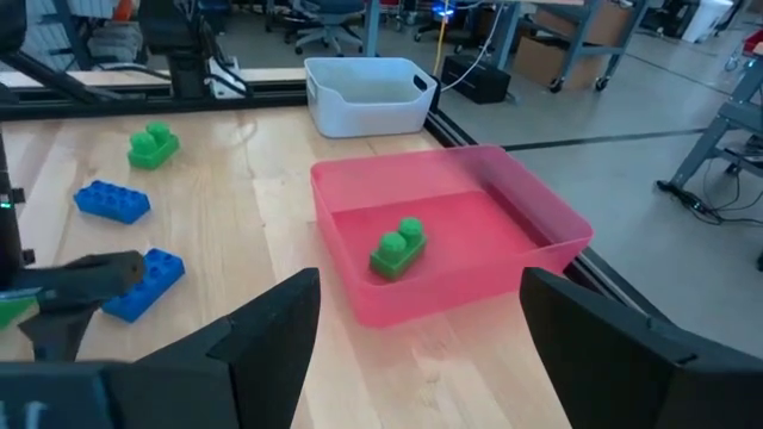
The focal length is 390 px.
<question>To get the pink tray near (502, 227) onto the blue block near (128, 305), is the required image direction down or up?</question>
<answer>Down.</answer>
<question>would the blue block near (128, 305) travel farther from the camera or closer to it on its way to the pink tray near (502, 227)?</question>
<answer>Farther.</answer>
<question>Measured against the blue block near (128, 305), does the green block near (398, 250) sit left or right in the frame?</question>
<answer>Right.</answer>
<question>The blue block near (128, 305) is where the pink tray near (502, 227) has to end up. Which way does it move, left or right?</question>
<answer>Left.</answer>
